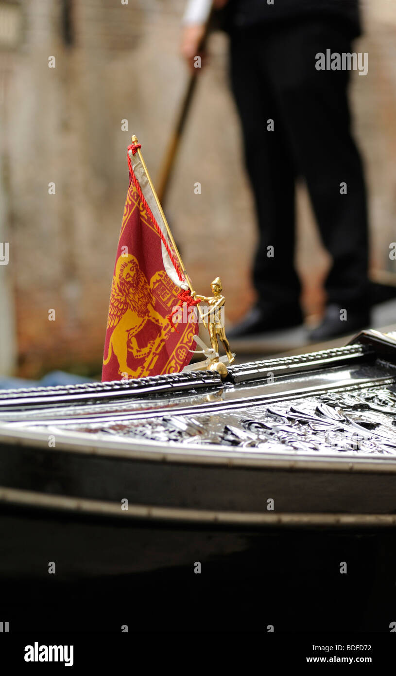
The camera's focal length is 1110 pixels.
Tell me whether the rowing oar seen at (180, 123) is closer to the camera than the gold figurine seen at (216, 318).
Nope
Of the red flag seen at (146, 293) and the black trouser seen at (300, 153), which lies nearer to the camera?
The red flag, it seems.
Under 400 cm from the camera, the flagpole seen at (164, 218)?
Yep
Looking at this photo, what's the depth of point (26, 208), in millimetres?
It's 4892 mm away.
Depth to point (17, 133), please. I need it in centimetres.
Approximately 483.0 cm.
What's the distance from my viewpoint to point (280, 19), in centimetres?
Estimated at 304.2 cm.
